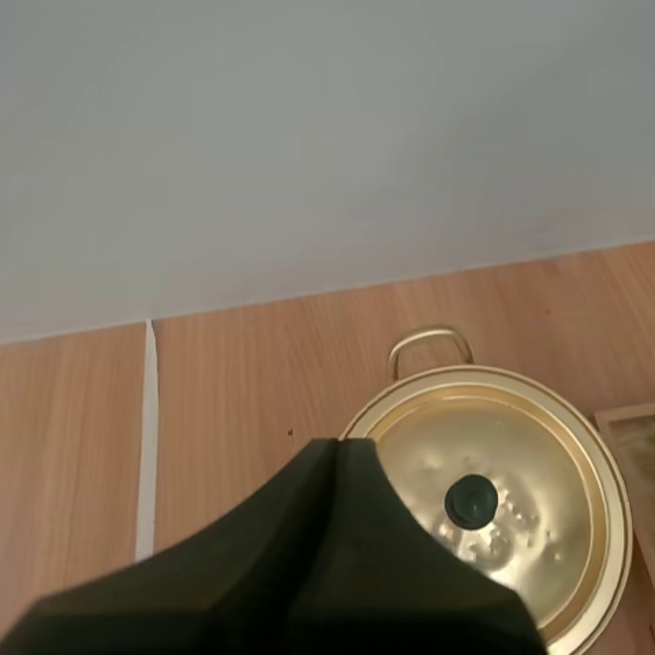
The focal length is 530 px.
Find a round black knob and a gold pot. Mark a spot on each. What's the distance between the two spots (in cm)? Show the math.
Round black knob: at (472, 497), depth ≈ 28.6 cm
Gold pot: at (490, 457), depth ≈ 30.8 cm
Difference in the image plane ≈ 2.1 cm
Depth difference = 30.8 - 28.6 = 2.2 cm
Straight-line distance = √(difference in the image plane² + depth difference²) = √(2.1² + 2.2²) = 3.0 cm
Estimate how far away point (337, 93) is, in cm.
28.7
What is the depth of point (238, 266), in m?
0.409
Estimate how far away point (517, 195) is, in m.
0.389
